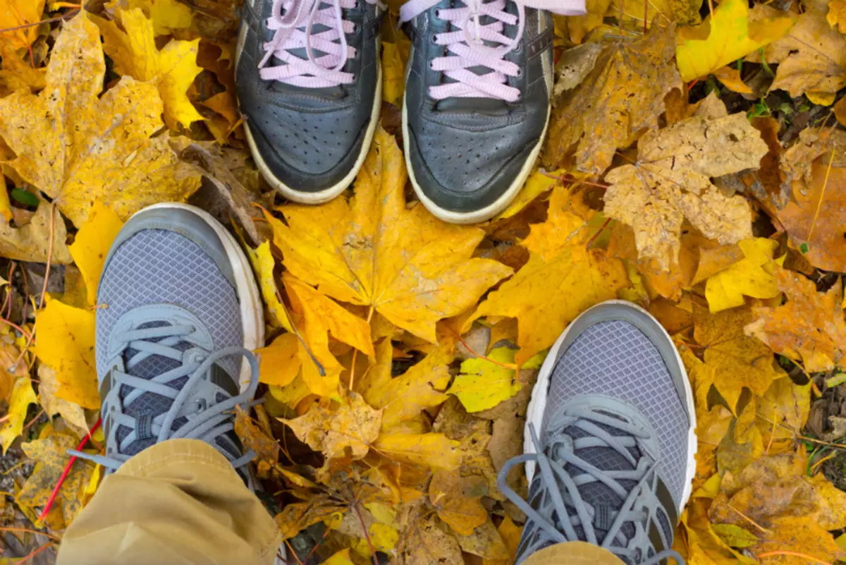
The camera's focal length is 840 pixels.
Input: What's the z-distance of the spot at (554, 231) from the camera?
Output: roughly 22.1 inches
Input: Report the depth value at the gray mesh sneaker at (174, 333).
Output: roughly 22.6 inches
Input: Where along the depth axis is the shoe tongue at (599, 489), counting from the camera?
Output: roughly 22.6 inches
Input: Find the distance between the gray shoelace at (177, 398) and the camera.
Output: roughly 21.5 inches
